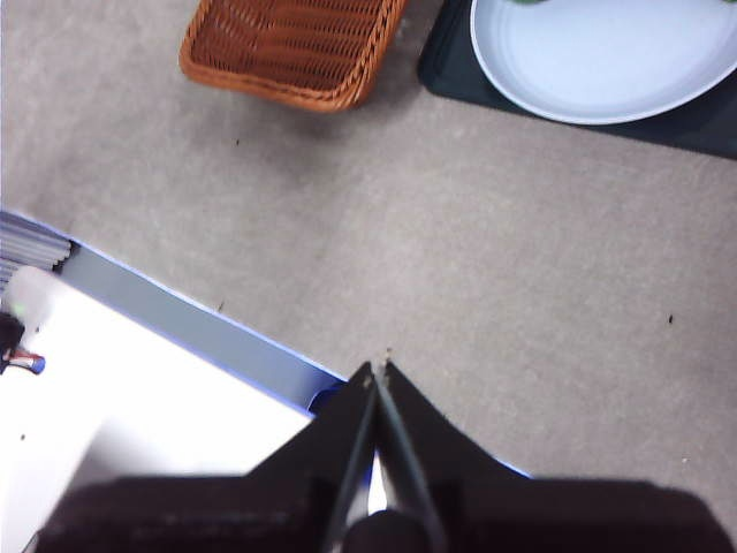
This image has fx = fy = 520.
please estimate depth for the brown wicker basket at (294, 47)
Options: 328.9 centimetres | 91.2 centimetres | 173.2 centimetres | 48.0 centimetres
48.0 centimetres
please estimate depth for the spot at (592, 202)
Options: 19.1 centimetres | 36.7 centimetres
36.7 centimetres
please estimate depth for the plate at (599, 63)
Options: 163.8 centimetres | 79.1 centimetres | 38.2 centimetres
38.2 centimetres
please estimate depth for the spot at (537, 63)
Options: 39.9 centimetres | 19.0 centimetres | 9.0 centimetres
39.9 centimetres
